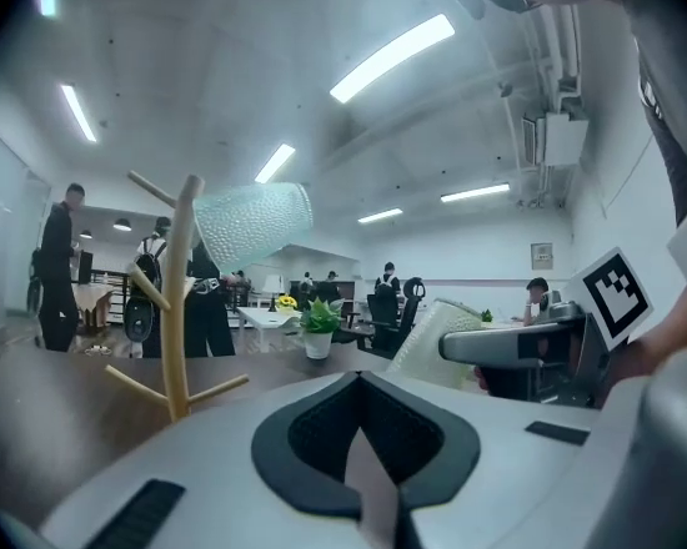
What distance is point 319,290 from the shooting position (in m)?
2.652

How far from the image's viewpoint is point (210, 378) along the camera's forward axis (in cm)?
38.9

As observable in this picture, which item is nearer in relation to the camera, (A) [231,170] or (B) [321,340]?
(B) [321,340]

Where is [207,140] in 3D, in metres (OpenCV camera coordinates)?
(-2.568, -2.543, 2.707)

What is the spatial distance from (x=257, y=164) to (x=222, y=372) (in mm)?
4306

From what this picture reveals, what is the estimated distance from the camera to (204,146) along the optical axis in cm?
281.6

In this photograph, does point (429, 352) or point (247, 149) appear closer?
point (429, 352)

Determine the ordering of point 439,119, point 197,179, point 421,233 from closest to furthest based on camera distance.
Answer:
point 197,179
point 439,119
point 421,233

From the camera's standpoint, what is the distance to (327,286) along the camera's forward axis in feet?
8.960

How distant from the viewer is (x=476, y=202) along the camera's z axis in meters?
3.750

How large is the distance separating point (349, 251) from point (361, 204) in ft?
5.714

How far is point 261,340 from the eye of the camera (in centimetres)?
118.3

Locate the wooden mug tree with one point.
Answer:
(174, 322)

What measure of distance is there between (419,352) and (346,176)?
4253mm

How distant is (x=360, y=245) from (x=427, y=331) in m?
6.352

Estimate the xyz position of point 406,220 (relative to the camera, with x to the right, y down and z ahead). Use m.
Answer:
(1.826, -1.599, 5.217)

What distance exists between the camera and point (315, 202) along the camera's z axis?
4998mm

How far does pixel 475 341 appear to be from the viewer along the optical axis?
120 mm
